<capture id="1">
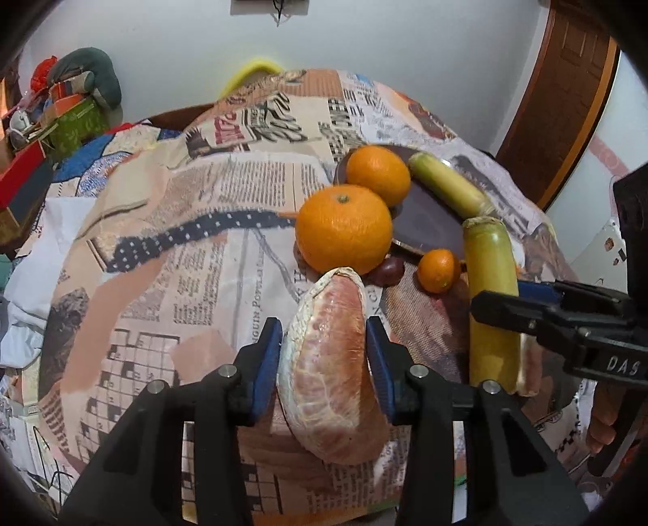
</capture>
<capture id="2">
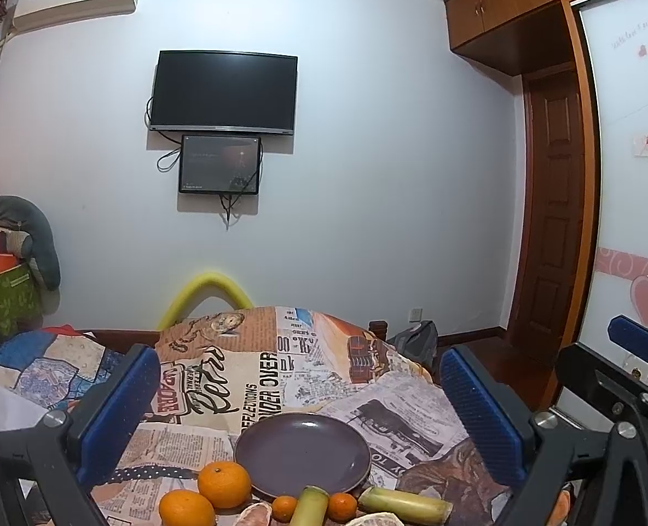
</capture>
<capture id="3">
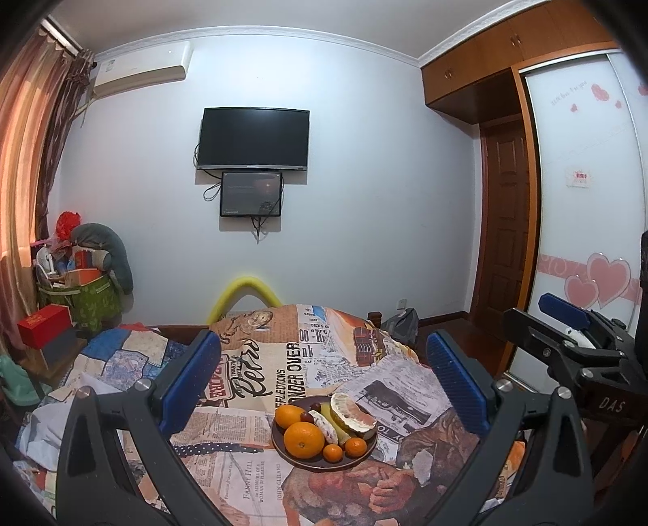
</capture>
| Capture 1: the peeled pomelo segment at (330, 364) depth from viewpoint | 98 millimetres |
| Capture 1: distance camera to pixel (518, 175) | 1620 millimetres |
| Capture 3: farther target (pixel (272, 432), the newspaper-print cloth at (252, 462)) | Pixel (272, 432) |
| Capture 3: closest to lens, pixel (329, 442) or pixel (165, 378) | Pixel (165, 378) |
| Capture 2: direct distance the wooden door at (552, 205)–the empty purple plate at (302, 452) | 2262 millimetres |
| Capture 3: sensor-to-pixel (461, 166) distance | 2016 millimetres |
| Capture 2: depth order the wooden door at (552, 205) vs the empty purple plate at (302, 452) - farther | The wooden door |
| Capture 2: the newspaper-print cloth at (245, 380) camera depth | 693 millimetres |
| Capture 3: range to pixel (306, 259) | 1747 millimetres |
